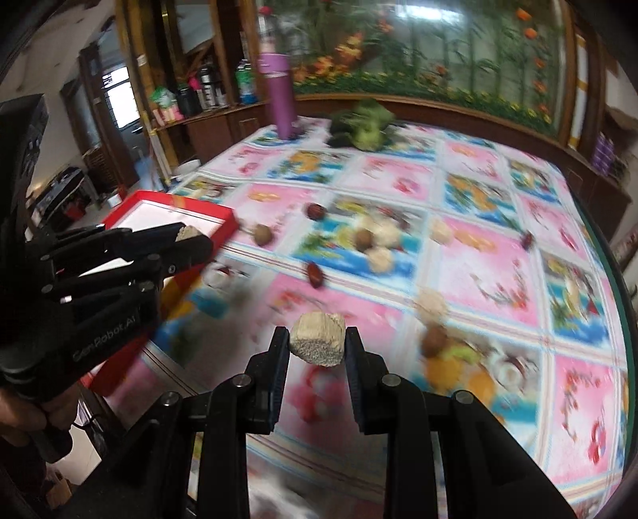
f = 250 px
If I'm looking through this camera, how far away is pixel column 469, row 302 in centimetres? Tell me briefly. Relative to the camera, pixel column 469, row 302 sits at a depth of 19 cm.
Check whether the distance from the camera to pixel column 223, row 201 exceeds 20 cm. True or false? True
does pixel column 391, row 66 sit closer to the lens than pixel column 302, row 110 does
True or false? True
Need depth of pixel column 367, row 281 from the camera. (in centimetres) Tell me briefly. The camera sees pixel column 367, row 281 at a depth of 22 cm.
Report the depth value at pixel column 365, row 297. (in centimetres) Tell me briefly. The camera is separated from pixel column 365, row 297 by 21 cm.
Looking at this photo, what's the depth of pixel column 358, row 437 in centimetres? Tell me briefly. Pixel column 358, row 437 sits 13 cm from the camera.
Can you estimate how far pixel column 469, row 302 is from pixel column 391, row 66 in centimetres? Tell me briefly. Measured point to point, pixel column 391, row 66 and pixel column 469, row 302 are 134 cm apart.
